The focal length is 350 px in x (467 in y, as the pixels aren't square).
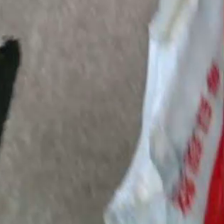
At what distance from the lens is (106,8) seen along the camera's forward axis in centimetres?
19.5

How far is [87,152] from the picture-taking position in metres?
0.178

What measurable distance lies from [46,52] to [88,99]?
1.42 inches

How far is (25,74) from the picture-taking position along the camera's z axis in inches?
7.84

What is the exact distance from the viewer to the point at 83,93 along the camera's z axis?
0.186m

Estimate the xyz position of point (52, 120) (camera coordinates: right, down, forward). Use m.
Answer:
(-0.032, 0.003, 0.188)

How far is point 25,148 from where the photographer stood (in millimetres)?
188

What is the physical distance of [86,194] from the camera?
0.172 meters

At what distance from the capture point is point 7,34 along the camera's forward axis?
0.210 metres

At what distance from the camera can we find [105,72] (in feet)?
0.607

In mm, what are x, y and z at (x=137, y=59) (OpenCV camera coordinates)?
(14, -21, 182)

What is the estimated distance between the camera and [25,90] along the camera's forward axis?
197 millimetres

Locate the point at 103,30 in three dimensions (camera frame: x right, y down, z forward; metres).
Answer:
(-0.005, -0.035, 0.192)
